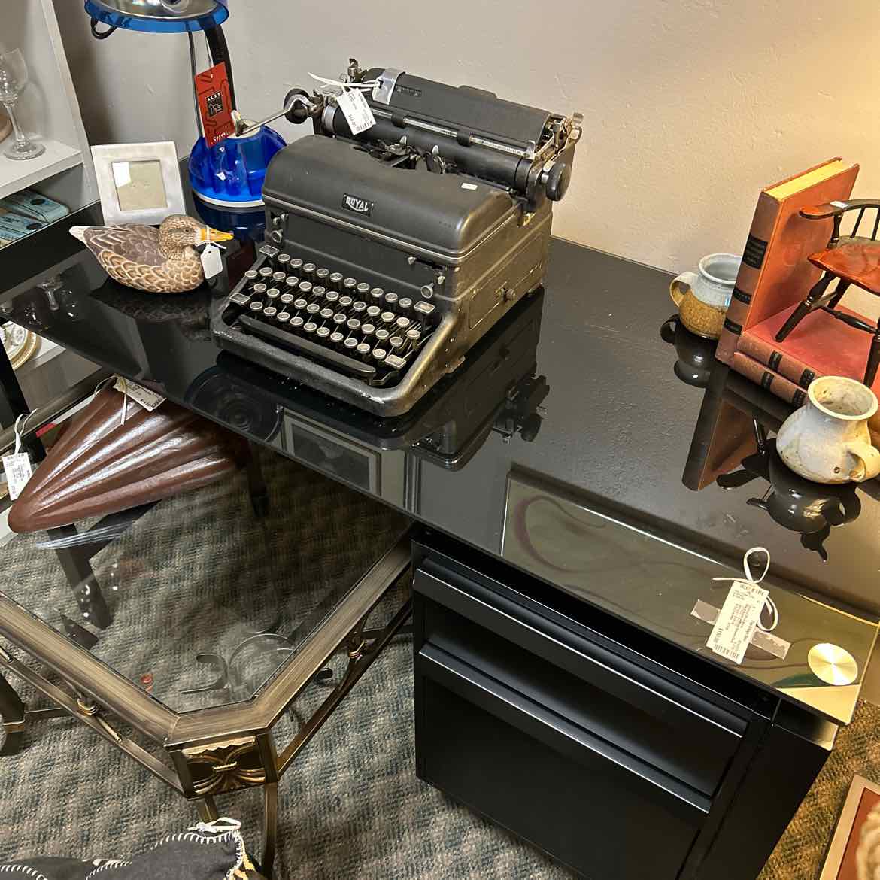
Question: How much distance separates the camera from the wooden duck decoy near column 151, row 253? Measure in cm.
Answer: ~166.5 centimetres.

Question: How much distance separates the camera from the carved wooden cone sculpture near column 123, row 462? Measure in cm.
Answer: ~167.3 centimetres.

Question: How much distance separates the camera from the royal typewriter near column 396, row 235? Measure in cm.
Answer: ~148.4 centimetres.

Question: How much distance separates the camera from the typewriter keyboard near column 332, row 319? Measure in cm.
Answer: ~151.0 centimetres.

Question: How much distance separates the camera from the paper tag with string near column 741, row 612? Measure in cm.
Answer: ~131.0 centimetres.

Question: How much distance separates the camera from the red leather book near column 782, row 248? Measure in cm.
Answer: ~148.0 centimetres.

